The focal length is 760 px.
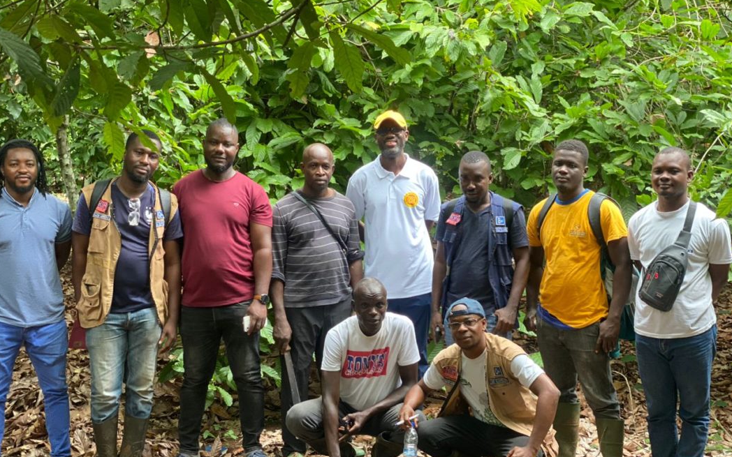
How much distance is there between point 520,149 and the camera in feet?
19.8

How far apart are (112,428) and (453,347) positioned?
212cm

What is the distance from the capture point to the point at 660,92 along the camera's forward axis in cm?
597

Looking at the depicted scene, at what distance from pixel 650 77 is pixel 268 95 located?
299 cm

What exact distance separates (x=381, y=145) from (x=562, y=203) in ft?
4.32

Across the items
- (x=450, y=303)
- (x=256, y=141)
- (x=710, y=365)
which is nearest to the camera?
(x=710, y=365)

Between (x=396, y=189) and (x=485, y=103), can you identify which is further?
(x=485, y=103)

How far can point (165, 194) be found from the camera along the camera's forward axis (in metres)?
4.73

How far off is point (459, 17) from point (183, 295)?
3006 mm

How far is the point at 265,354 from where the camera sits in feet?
20.4

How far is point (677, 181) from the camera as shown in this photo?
4065 millimetres

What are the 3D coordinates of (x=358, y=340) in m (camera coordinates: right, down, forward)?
(-0.04, 0.66, 4.49)

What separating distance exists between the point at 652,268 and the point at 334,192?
6.69 ft

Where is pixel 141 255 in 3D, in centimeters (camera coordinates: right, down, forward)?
(-136, 16, 462)

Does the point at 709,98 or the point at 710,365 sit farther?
the point at 709,98

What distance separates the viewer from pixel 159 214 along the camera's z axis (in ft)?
15.2

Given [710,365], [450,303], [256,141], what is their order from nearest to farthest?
[710,365], [450,303], [256,141]

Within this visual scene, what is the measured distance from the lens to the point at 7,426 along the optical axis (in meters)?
5.63

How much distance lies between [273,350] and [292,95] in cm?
410

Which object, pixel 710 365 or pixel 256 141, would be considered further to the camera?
pixel 256 141

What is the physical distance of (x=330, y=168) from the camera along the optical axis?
4.94 m

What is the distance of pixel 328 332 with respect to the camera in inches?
178

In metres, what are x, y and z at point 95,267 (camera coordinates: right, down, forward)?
(-1.60, 0.23, 4.52)
